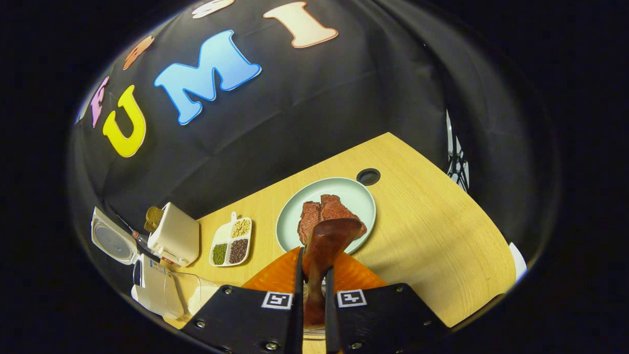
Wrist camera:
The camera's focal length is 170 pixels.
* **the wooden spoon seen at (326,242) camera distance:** 0.08 m
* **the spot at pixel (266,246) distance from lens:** 0.32 m
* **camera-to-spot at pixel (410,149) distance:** 0.34 m
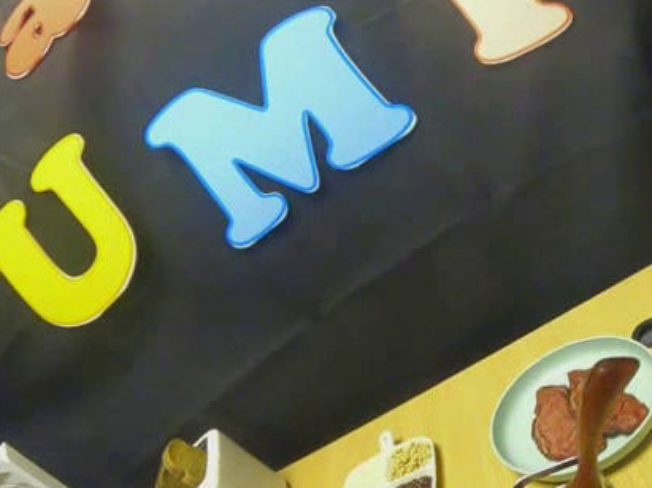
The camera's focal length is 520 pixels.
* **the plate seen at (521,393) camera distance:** 0.53 m
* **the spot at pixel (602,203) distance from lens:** 0.68 m
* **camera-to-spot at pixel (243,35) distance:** 0.75 m
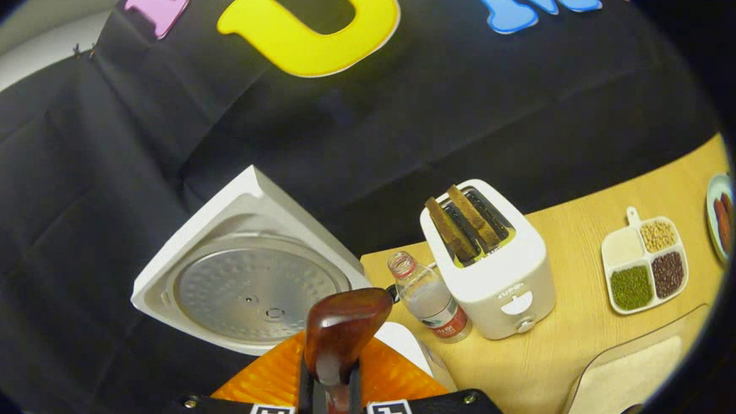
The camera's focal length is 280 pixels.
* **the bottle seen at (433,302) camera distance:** 0.30 m
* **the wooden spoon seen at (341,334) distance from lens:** 0.08 m
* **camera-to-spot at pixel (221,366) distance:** 0.71 m
